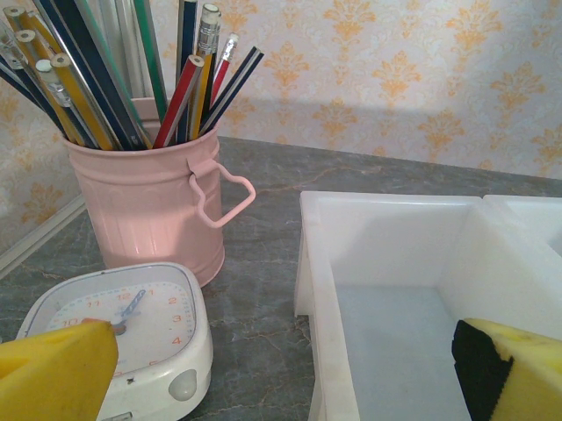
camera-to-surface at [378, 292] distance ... 25.3cm
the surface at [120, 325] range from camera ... 18.3cm
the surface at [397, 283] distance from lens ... 25.7cm
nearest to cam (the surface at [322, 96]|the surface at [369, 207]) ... the surface at [369, 207]
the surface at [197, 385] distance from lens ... 16.2cm
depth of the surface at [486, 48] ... 39.7cm
